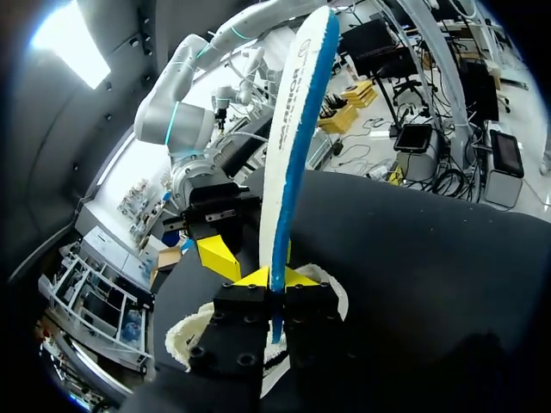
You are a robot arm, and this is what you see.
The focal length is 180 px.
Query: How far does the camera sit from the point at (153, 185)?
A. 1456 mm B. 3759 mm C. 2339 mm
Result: B.
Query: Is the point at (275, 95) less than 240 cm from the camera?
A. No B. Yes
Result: B.
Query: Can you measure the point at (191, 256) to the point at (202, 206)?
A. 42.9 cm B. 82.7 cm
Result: A.
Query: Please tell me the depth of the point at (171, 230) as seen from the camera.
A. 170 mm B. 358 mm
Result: A.
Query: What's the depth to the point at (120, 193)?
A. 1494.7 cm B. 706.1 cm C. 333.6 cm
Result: C.
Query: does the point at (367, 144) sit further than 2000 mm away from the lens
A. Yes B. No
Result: B.
